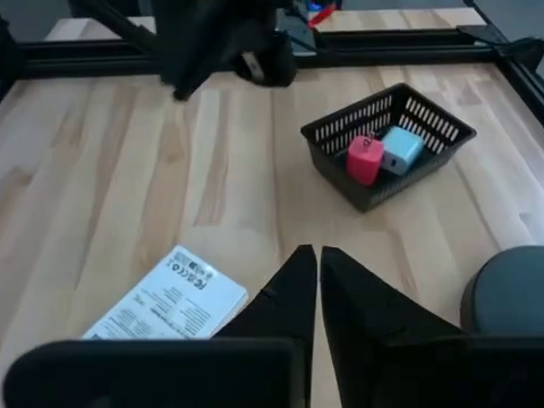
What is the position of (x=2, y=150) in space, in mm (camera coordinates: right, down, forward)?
(-325, -65, 458)

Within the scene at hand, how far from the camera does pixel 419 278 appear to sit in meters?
0.332

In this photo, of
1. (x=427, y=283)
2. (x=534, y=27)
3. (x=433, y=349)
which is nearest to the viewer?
(x=433, y=349)

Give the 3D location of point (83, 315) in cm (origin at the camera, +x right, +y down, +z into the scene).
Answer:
(-16.1, 9.6, 32.3)

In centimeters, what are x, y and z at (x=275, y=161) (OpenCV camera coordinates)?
(0.5, -5.0, 43.2)

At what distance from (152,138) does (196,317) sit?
10.05 inches

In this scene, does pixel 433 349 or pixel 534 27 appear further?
pixel 534 27

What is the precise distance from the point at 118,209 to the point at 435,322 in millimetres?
383

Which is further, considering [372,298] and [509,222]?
[509,222]

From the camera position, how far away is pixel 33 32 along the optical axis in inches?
22.46

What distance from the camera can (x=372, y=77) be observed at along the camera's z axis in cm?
53.3

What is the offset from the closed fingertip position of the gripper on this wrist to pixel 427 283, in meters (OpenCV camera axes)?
(0.126, 0.055, 0.220)

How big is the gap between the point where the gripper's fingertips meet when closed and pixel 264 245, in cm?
25.5

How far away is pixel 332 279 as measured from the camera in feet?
0.289

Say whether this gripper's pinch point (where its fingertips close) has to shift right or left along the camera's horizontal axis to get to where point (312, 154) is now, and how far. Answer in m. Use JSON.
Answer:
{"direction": "right", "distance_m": 0.028}

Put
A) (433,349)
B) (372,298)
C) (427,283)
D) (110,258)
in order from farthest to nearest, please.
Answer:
(110,258) > (427,283) > (372,298) > (433,349)

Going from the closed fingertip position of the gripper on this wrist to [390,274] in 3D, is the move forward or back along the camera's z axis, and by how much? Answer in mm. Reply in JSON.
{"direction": "forward", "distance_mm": 228}

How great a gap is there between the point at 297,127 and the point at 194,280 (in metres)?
0.242

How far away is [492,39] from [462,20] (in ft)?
0.295

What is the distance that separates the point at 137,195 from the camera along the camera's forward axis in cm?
40.6

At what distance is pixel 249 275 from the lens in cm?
34.1

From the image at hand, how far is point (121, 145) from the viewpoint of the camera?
1.497ft

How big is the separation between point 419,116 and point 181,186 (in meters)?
0.288

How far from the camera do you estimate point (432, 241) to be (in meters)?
0.356

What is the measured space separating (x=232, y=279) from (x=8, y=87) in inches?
17.99

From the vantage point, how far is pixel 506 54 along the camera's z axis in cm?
53.0

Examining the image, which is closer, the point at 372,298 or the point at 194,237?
the point at 372,298
